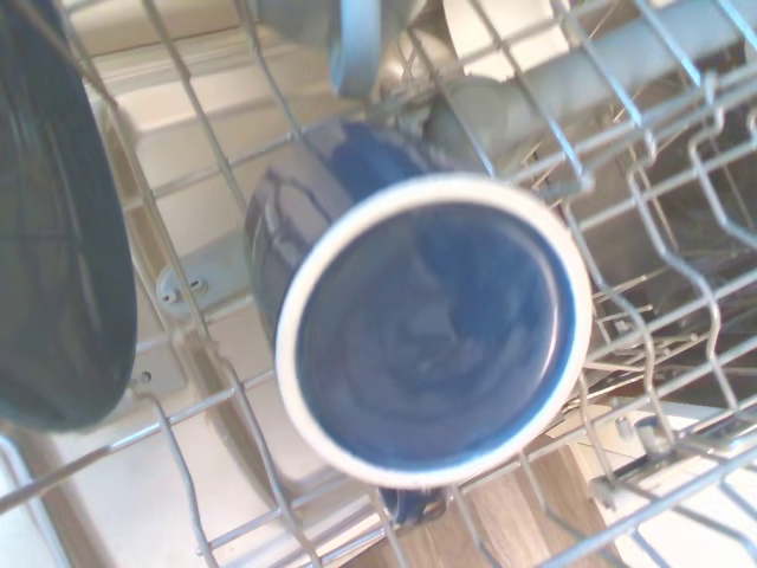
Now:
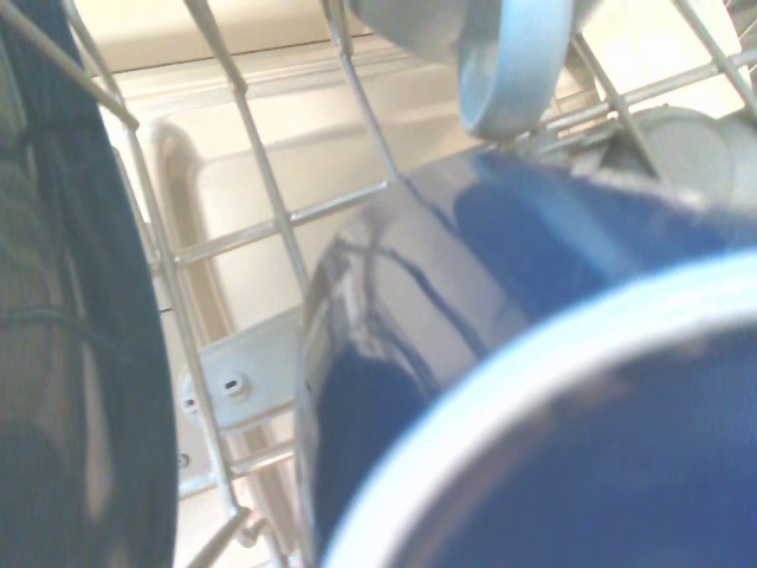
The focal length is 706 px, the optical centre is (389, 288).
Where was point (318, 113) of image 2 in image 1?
[241, 88]
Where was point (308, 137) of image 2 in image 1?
[233, 109]
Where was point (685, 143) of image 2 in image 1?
[478, 100]
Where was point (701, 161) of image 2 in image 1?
[488, 111]
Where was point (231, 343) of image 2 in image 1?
[192, 254]
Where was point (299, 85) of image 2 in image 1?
[223, 66]
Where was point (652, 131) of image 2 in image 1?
[457, 93]
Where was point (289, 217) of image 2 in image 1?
[227, 161]
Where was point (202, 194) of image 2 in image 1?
[148, 161]
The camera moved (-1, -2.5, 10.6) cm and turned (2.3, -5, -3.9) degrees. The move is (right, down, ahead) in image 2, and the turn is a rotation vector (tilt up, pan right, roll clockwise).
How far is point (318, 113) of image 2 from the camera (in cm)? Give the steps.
Same point in image 1: (241, 88)
Lens distortion: small
Without the rotation = (241, 88) rotated by (-2.3, 5, 3.9) degrees = (318, 113)
Disparity in x = 318 - 318 = 0 px, too small to triangulate
Depth: about 46.3 cm
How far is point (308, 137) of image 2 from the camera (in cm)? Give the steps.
Same point in image 1: (233, 109)
Lens distortion: small
Without the rotation = (233, 109) rotated by (-2.3, 5, 3.9) degrees = (309, 133)
Disparity in y = 133 - 137 = -4 px, too small to triangulate
Depth: about 46.0 cm
